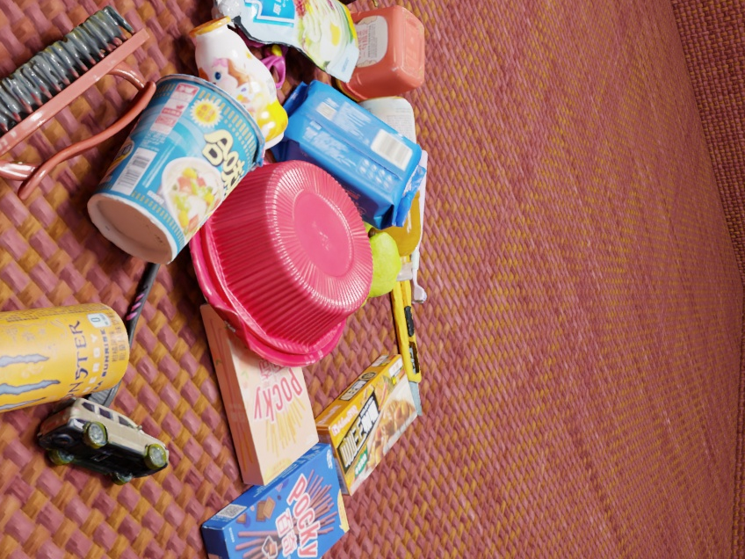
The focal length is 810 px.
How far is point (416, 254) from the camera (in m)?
0.94
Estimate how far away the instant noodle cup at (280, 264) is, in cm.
67.2
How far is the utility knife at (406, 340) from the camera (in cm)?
90.1
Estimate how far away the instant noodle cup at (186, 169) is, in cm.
57.5
